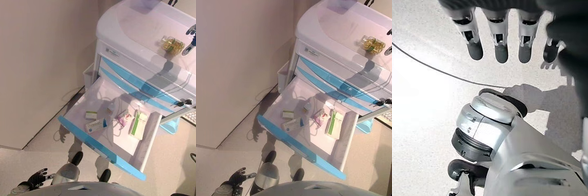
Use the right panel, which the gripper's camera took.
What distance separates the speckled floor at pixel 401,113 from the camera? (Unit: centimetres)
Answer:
65.0 centimetres
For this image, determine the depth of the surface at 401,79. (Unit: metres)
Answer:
0.644 metres
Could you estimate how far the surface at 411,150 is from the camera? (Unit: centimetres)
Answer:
65.1 centimetres
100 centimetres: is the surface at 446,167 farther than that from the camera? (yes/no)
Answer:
no
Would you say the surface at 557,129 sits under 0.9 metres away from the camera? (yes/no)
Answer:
yes
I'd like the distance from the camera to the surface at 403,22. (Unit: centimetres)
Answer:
63.2 centimetres
